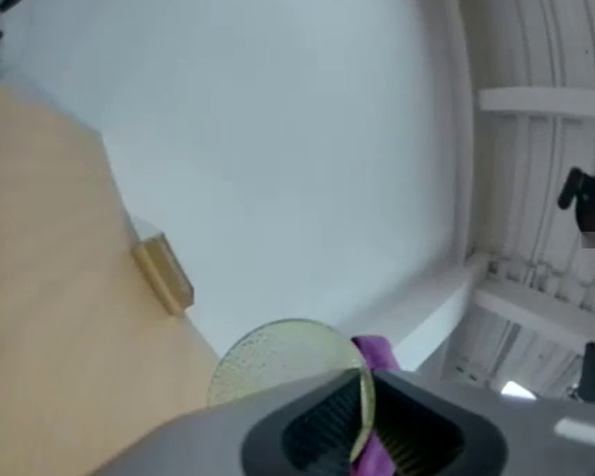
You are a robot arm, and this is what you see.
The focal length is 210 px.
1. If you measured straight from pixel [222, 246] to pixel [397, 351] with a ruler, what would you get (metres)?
It comes to 1.046m.
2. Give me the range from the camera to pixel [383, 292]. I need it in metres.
Looks like 1.155m.
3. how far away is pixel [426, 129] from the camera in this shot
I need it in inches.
Around 39.2in.
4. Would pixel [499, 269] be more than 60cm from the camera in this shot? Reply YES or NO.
YES
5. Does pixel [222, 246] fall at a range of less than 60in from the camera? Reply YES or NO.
YES
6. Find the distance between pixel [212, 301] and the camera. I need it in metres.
Looks like 0.771m.
